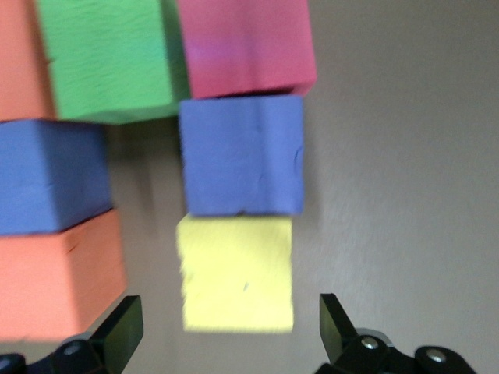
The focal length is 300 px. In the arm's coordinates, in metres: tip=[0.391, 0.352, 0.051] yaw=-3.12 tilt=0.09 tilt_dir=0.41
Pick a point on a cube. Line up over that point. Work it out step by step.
Cube: pixel (248, 47)
Going straight down, the gripper lands at: (231, 297)
Error right in the picture ≈ 0.012 m
Error up in the picture ≈ 0.128 m
Picture right, in the arm's axes = (cos(yaw), sin(yaw)) = (cos(-3.12), sin(-3.12)) = (-1.000, -0.022)
Picture up, in the arm's axes = (-sin(yaw), cos(yaw)) = (0.022, -1.000)
Move = error right × picture right + error up × picture up = 0.012 × (-1.000, -0.022) + 0.128 × (0.022, -1.000) = (-0.009, -0.128) m
New position = tip + move = (0.391, 0.352) + (-0.009, -0.128) = (0.382, 0.224) m
Distance to move = √((-0.009)² + (-0.128)²) = 0.128 m
Lined up before moving (within 0.02 m)? 0.128 ≥ 0.02, so no
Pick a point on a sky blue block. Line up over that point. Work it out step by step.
Sky blue block: pixel (54, 179)
Going straight down, the gripper lands at: (231, 297)
Error right in the picture ≈ -0.098 m
Error up in the picture ≈ 0.065 m
Picture right, in the arm's axes = (cos(yaw), sin(yaw)) = (cos(-3.12), sin(-3.12)) = (-1.000, -0.022)
Picture up, in the arm's axes = (-sin(yaw), cos(yaw)) = (0.022, -1.000)
Move = error right × picture right + error up × picture up = -0.098 × (-1.000, -0.022) + 0.065 × (0.022, -1.000) = (0.099, -0.063) m
New position = tip + move = (0.391, 0.352) + (0.099, -0.063) = (0.490, 0.289) m
Distance to move = √(0.099² + (-0.063)²) = 0.117 m
Lined up before moving (within 0.02 m)? 0.117 ≥ 0.02, so no
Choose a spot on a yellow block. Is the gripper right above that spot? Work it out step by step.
Yellow block: pixel (236, 257)
Going straight down, the gripper lands at: (231, 297)
Error right in the picture ≈ 0.005 m
Error up in the picture ≈ 0.025 m
Picture right, in the arm's axes = (cos(yaw), sin(yaw)) = (cos(-3.12), sin(-3.12)) = (-1.000, -0.022)
Picture up, in the arm's axes = (-sin(yaw), cos(yaw)) = (0.022, -1.000)
Move = error right × picture right + error up × picture up = 0.005 × (-1.000, -0.022) + 0.025 × (0.022, -1.000) = (-0.004, -0.025) m
New position = tip + move = (0.391, 0.352) + (-0.004, -0.025) = (0.387, 0.327) m
Distance to move = √((-0.004)² + (-0.025)²) = 0.025 m
Lined up (within 0.02 m)? 0.025 ≥ 0.02, so no
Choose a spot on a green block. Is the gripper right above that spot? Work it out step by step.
Green block: pixel (115, 51)
Going straight down, the gripper lands at: (231, 297)
Error right in the picture ≈ -0.053 m
Error up in the picture ≈ 0.129 m
Picture right, in the arm's axes = (cos(yaw), sin(yaw)) = (cos(-3.12), sin(-3.12)) = (-1.000, -0.022)
Picture up, in the arm's axes = (-sin(yaw), cos(yaw)) = (0.022, -1.000)
Move = error right × picture right + error up × picture up = -0.053 × (-1.000, -0.022) + 0.129 × (0.022, -1.000) = (0.056, -0.128) m
New position = tip + move = (0.391, 0.352) + (0.056, -0.128) = (0.447, 0.224) m
Distance to move = √(0.056² + (-0.128)²) = 0.140 m
Lined up (within 0.02 m)? 0.140 ≥ 0.02, so no
